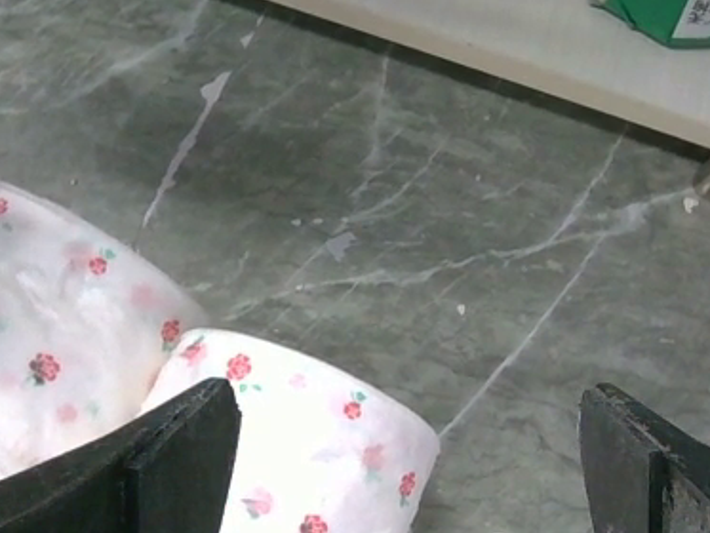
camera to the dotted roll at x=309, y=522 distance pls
224 mm.

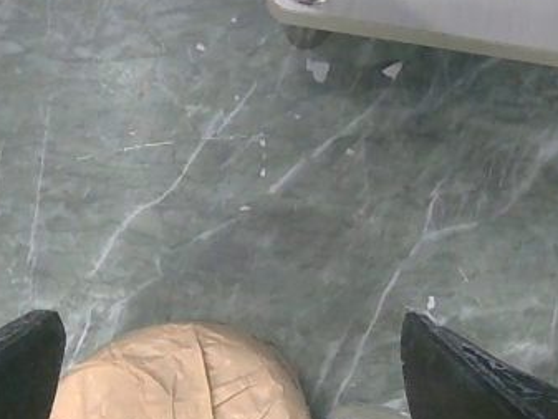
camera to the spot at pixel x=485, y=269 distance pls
341 mm.

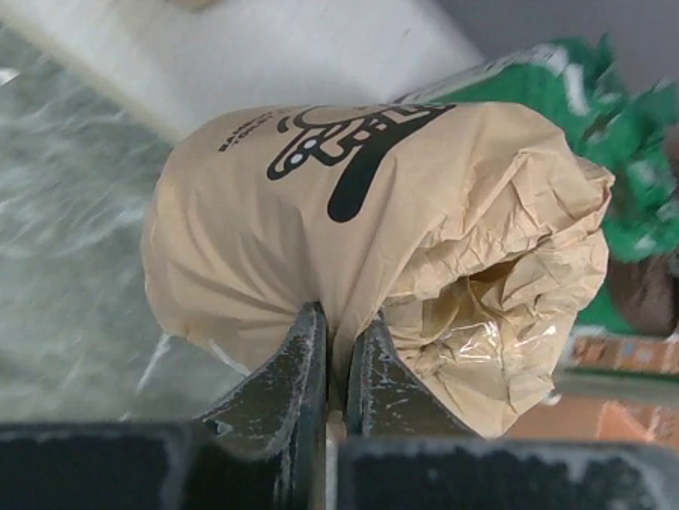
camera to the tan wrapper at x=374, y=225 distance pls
130 mm.

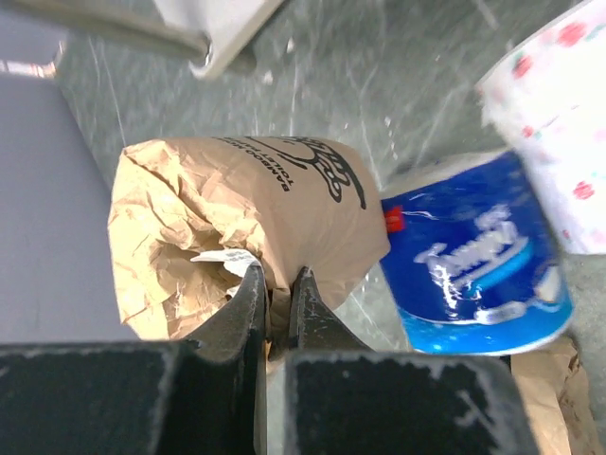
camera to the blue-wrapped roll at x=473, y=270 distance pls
205 mm.

